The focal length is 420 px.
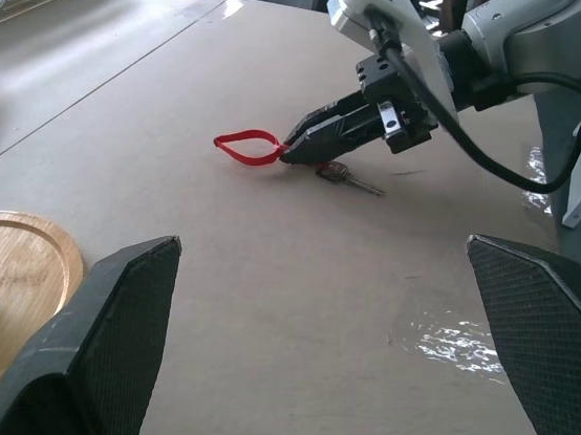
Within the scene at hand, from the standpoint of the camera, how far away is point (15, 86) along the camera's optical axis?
0.37 meters

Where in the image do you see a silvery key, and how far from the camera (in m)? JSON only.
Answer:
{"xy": [348, 176], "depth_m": 0.310}

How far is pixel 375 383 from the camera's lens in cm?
19.5

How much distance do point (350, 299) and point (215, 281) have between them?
7.6 centimetres

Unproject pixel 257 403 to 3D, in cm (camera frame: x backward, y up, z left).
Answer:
(-18.3, -8.4, 1.5)

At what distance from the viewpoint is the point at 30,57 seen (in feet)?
1.36

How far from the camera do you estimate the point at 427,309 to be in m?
0.23

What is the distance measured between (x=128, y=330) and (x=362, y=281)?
186 millimetres

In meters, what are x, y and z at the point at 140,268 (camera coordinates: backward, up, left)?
(-0.076, -0.010, 0.028)

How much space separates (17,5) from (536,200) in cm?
58.3

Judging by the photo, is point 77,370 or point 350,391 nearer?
point 77,370

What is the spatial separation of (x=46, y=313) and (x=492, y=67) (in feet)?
0.92

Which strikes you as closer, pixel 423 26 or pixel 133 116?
pixel 423 26

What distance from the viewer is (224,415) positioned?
0.583 ft

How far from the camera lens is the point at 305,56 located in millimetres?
462

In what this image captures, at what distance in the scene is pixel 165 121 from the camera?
1.143ft

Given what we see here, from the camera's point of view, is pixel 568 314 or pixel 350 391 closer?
pixel 568 314

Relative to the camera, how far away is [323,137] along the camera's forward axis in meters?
0.29
